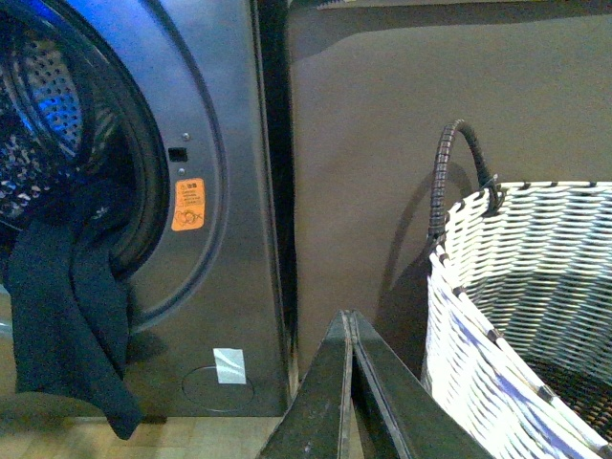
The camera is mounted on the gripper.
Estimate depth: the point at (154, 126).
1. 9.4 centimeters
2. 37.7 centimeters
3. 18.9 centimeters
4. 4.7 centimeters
2
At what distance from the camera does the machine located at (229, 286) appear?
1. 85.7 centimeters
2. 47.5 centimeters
2
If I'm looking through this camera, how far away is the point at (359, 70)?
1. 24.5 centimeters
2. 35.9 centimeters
2
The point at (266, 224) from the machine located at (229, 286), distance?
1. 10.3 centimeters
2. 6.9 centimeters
1
